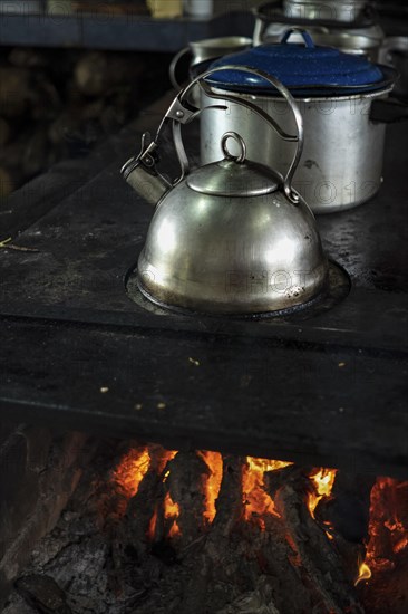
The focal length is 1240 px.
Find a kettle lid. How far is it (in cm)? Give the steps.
Location: (233, 174)
Opposite edges: (188, 175), (278, 175)
Size in the image = 278 - 188 = 90 px
Physical size ~ 9.7 cm
Distance = focal length * physical size / size in the image = 1240 * 9.7 / 90 = 133.6 cm
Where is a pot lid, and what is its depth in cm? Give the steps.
Location: (299, 69)
Opposite edges: (212, 65), (381, 72)
Size in the image = sqrt((381 - 212)**2 + (72 - 65)**2) = 169 px
Physical size ~ 21.5 cm
Distance = focal length * physical size / size in the image = 1240 * 21.5 / 169 = 157.8 cm
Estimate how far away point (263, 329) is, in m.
1.32
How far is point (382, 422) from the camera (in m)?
1.18
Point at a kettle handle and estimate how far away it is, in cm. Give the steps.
Location: (256, 112)
Opposite edges: (186, 86), (302, 146)
Size in the image = sqrt((302 - 186)**2 + (146 - 86)**2) = 131 px
Physical size ~ 14.4 cm
Distance = focal length * physical size / size in the image = 1240 * 14.4 / 131 = 136.3 cm
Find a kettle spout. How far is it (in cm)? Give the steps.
Location: (146, 174)
Opposite edges: (143, 135), (155, 205)
Size in the image = sqrt((155 - 143)**2 + (205 - 135)**2) = 71 px
Physical size ~ 8.3 cm
Distance = focal length * physical size / size in the image = 1240 * 8.3 / 71 = 145.0 cm
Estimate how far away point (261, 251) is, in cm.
132.2
